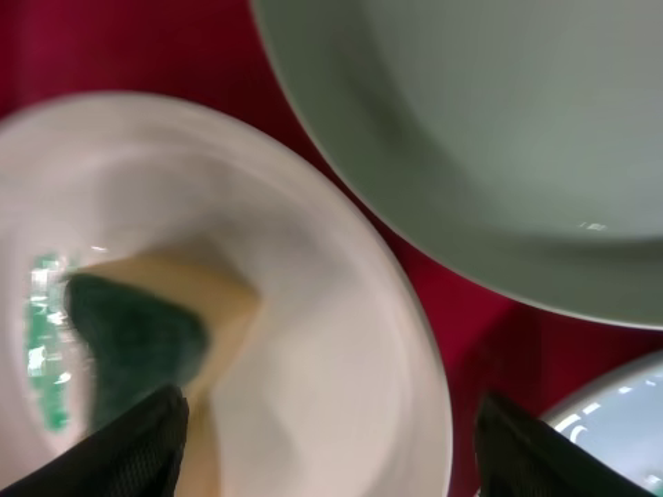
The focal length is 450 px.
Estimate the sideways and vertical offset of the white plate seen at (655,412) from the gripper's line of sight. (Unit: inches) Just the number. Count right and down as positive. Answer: +3.6, +0.9
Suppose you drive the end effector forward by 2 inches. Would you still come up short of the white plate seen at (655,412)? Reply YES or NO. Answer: NO
